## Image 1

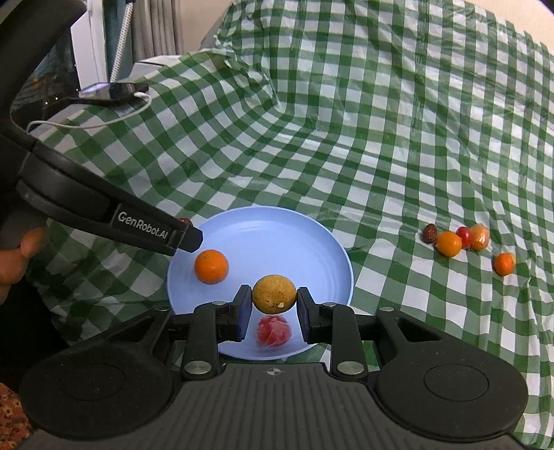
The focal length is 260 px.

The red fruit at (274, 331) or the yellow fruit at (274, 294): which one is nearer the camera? The yellow fruit
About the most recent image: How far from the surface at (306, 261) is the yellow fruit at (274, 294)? 17.3cm
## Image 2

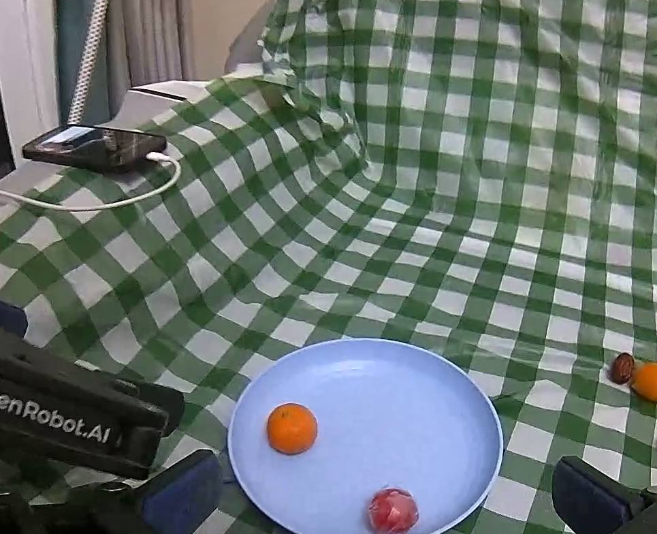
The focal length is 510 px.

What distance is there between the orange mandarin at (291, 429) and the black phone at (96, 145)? 34.3cm
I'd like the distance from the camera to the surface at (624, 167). 59.8cm
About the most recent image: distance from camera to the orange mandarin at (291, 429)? 35.1cm
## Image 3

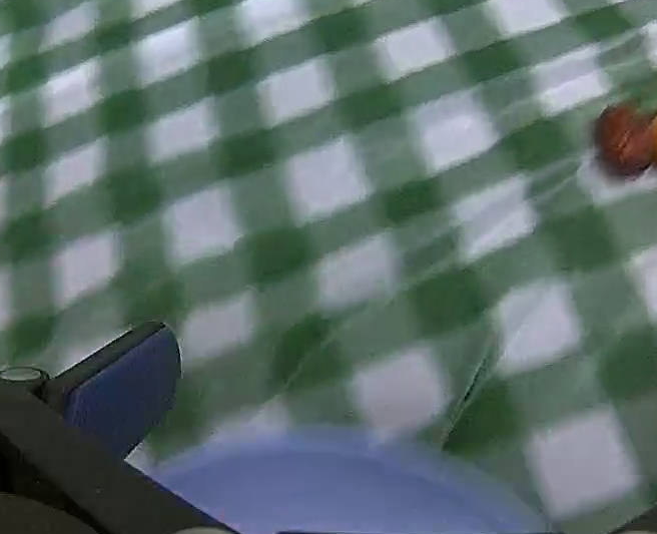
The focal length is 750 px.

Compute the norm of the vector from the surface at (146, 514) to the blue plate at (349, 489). 18.9cm
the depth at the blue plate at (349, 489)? 25.2cm
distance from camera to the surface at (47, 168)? 37.7cm
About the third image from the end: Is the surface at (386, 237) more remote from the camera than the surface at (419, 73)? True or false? False
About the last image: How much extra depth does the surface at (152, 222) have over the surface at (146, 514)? 27.5cm
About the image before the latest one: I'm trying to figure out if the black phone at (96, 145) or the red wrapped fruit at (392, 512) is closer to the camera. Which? The red wrapped fruit
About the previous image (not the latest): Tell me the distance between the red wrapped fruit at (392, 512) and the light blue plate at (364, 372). 14.9cm
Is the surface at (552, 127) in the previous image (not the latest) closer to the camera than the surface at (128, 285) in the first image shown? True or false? False
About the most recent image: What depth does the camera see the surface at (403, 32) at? 36.4cm
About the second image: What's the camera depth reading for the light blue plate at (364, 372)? 42.4cm
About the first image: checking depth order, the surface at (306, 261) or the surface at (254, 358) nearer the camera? The surface at (254, 358)
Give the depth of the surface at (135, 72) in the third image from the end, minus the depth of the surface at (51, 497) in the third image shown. 33.7cm
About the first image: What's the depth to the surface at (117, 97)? 29.9cm
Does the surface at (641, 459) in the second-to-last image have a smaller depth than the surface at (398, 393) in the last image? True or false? False
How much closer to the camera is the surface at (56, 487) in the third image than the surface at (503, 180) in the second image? 58.2cm
